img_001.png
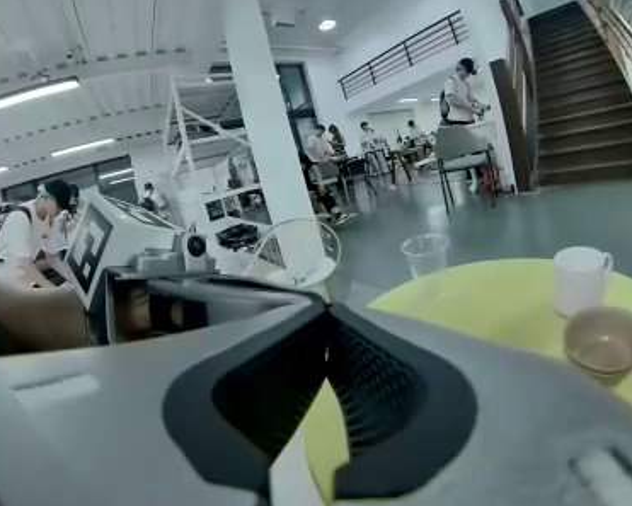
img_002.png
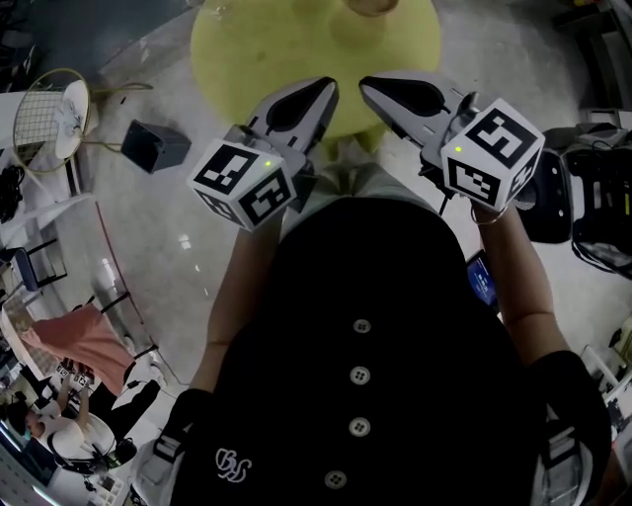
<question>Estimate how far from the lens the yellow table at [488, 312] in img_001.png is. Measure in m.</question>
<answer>0.4 m from the camera.</answer>
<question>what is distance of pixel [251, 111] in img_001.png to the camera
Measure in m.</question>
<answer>I'd say 1.6 m.</answer>
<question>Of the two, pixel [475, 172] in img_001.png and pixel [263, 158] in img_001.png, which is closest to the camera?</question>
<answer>The closer one is pixel [263, 158] in img_001.png.</answer>
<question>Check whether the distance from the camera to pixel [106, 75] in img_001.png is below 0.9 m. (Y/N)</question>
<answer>N</answer>
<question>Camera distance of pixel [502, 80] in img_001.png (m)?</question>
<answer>It's about 1.6 m away.</answer>
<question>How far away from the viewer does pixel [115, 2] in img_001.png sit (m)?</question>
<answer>Looks like 1.2 m.</answer>
